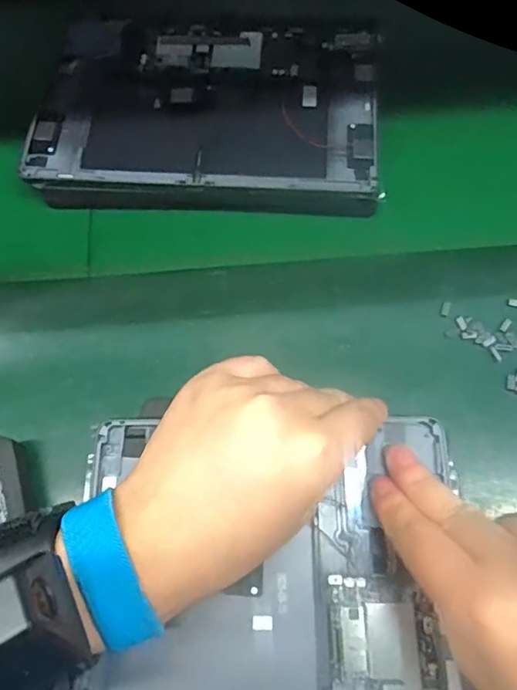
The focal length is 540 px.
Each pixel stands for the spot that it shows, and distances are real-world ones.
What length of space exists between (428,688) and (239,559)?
106mm

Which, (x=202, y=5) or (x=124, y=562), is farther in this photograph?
(x=202, y=5)

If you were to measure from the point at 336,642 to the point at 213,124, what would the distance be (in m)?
0.346

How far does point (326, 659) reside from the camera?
9.13 inches

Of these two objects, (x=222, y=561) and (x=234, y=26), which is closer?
(x=222, y=561)

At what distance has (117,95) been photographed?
419mm

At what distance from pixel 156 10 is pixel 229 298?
267 mm

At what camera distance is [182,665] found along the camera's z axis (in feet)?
0.773

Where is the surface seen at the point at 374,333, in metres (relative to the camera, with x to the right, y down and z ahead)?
(0.076, -0.007, 0.354)

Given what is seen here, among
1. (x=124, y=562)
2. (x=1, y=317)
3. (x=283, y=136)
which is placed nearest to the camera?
(x=124, y=562)

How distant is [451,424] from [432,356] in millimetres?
44

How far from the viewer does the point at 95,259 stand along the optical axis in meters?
0.393

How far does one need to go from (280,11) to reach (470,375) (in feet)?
1.087

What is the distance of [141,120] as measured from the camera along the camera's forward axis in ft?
1.349

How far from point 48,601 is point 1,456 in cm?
19.2

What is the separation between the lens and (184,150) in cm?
39.8

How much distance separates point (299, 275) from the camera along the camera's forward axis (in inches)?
14.57

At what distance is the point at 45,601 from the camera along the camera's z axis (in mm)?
150

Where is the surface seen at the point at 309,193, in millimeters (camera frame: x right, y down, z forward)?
(35, -106, 379)

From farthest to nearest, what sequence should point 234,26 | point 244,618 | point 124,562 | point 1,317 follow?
point 234,26, point 1,317, point 244,618, point 124,562

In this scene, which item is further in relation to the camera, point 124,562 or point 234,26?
point 234,26

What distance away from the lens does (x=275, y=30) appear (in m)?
0.440

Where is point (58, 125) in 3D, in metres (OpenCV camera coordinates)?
(-0.151, -0.166, 0.410)
